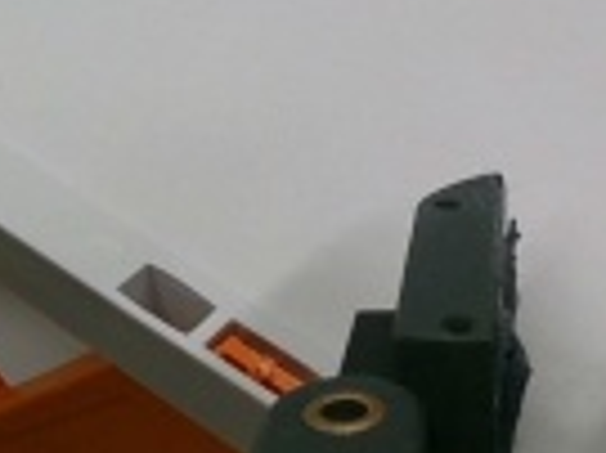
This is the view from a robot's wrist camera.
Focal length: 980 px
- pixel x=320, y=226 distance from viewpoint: 12.4 cm
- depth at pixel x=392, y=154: 13.3 cm
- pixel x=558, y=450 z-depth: 9.0 cm
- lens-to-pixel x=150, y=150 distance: 13.2 cm
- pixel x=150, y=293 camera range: 11.4 cm
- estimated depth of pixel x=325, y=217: 12.6 cm
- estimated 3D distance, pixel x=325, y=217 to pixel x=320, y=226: 0.2 cm
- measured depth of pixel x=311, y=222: 12.5 cm
